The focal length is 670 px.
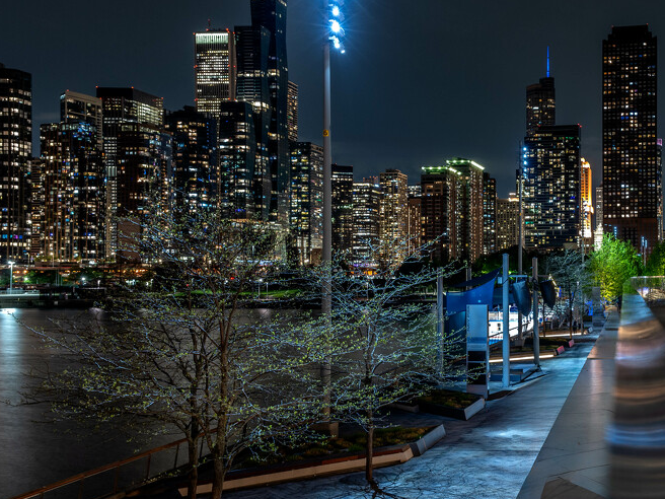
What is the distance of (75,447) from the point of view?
1028 inches

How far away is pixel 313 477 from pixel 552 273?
36.8 m

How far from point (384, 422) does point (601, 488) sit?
7.31 metres

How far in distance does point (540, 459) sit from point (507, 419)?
13.9 ft

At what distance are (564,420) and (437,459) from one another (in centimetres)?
489

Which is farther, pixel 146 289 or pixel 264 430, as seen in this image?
pixel 146 289

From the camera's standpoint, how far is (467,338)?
2345 cm

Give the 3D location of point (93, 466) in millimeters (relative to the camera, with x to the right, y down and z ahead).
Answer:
(-8356, 7564, 23424)

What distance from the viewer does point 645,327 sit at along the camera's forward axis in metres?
43.8

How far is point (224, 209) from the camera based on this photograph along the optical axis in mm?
13530

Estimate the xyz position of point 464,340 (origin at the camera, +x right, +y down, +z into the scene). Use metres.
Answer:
(4.97, 3.42, 25.72)

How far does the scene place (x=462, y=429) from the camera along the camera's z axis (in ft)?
58.8

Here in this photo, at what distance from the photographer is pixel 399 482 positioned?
1361 centimetres

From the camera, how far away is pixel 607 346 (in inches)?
1373

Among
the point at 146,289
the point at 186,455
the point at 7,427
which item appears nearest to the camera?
the point at 146,289

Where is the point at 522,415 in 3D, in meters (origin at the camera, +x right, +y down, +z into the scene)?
(5.28, 4.61, 19.14)

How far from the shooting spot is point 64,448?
26.1 meters

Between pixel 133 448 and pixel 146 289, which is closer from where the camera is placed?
pixel 146 289

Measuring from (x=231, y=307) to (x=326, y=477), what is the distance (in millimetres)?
6089

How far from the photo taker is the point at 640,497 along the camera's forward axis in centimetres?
1207

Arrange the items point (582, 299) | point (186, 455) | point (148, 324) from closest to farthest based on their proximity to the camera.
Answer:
point (148, 324), point (186, 455), point (582, 299)

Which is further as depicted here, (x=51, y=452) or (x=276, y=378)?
(x=276, y=378)

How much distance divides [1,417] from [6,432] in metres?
3.57
